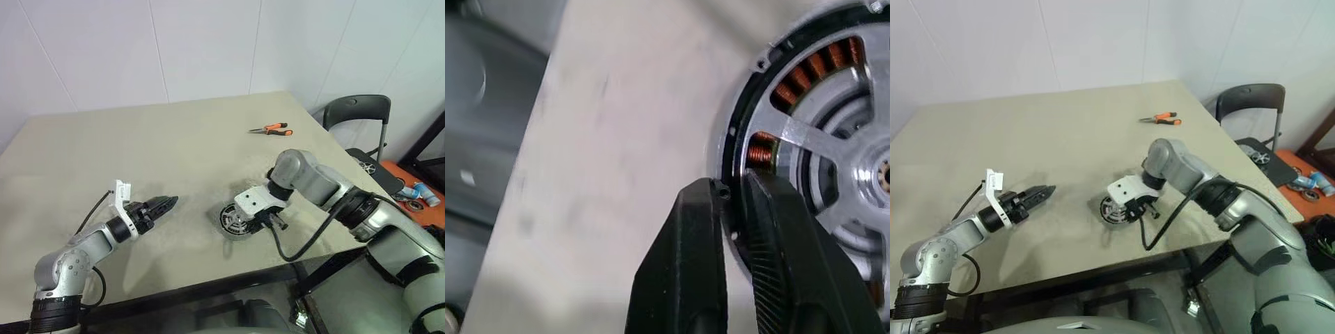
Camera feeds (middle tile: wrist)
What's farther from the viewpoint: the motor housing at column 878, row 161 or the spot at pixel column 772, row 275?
the motor housing at column 878, row 161
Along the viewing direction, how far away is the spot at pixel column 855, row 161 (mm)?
93 millimeters
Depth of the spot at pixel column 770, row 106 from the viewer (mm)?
93 millimeters
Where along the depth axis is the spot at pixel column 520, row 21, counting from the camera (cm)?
13.0 centimeters
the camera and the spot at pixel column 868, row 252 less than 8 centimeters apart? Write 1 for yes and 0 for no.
0
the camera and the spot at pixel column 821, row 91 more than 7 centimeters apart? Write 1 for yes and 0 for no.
1
